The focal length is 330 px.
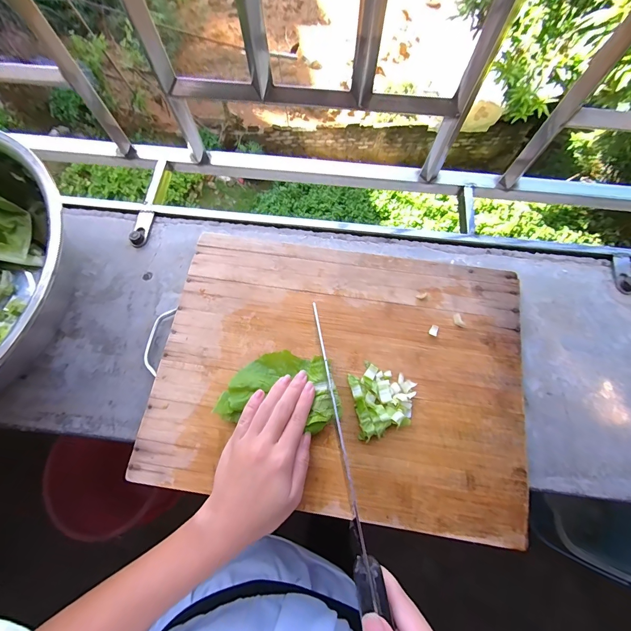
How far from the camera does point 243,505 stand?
0.270 meters

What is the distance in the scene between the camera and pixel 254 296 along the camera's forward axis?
37.2cm

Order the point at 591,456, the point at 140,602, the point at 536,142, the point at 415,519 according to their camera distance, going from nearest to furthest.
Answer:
the point at 140,602, the point at 415,519, the point at 591,456, the point at 536,142

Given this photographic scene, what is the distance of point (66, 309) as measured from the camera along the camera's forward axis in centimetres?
37.8

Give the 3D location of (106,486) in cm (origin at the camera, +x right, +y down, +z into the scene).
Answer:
(-49.7, 40.7, 77.9)

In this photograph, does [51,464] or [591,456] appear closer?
[591,456]

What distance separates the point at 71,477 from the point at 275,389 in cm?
78.0

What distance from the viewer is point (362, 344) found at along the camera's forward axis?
1.161ft

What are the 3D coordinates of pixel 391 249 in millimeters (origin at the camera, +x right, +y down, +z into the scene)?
(96, -83, 412)

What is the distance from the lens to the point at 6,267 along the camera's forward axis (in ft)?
1.320

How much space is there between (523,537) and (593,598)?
1214 millimetres

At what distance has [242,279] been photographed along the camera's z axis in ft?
1.234

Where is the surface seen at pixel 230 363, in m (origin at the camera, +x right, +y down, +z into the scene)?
(-0.089, 0.051, 0.346)

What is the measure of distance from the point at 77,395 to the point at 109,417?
0.045 m

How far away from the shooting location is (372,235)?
1.377 feet

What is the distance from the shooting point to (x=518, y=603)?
3.875 feet

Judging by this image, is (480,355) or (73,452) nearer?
(480,355)

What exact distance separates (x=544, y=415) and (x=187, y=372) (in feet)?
1.243

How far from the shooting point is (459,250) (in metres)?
0.412

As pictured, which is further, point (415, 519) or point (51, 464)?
point (51, 464)

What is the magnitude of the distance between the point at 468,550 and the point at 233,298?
159.6 centimetres

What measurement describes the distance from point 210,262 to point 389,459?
0.288 meters

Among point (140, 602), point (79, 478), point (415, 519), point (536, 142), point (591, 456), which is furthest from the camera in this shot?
point (79, 478)
